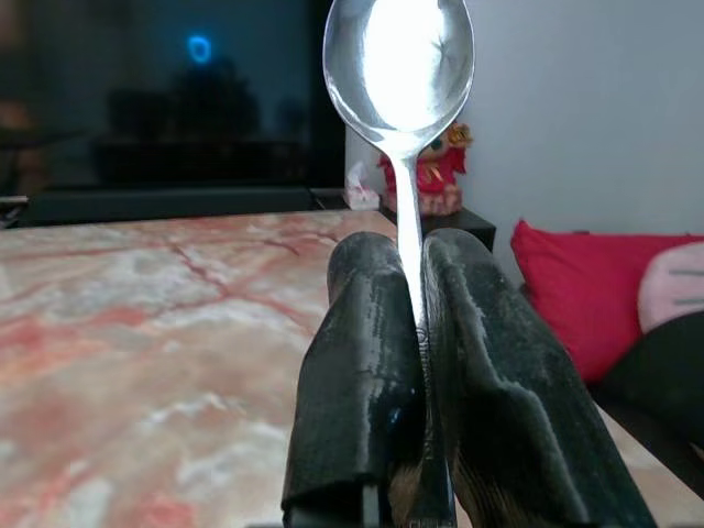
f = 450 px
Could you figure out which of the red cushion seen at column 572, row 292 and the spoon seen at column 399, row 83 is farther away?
The red cushion
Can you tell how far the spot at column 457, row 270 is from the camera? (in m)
0.07 m
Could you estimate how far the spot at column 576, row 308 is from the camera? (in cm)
83 cm
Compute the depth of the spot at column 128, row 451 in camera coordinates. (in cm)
31 cm
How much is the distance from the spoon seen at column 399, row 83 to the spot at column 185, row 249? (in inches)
24 in
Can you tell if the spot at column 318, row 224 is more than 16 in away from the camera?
Yes
